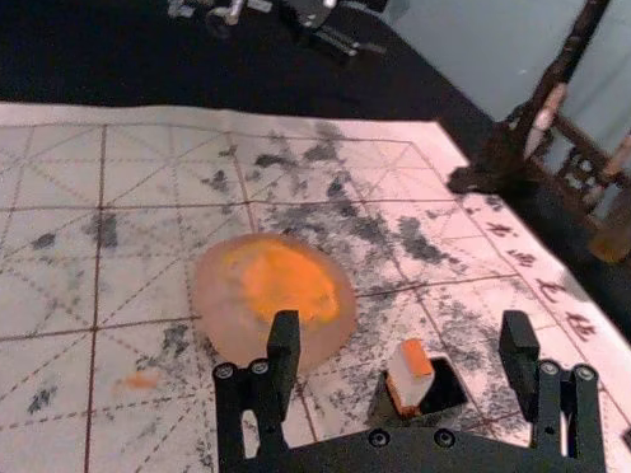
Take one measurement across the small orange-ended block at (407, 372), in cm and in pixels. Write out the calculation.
True size: about 2.5 cm
Edge pixels: (398, 347), (419, 400)
Size in pixels = sqrt((419 - 398)^2 + (400 - 347)^2) = 57 px
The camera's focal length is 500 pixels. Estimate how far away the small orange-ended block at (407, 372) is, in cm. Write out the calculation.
Depth = focal length * true size / size in pixels = 500 * 2.5 / 57 = 21.9 cm
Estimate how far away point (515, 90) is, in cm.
63.3
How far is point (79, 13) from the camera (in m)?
0.579
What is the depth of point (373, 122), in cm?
55.5
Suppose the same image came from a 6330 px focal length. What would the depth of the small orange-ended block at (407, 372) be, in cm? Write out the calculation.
Depth = focal length * true size / size in pixels = 6330 * 2.5 / 57 = 277.6 cm
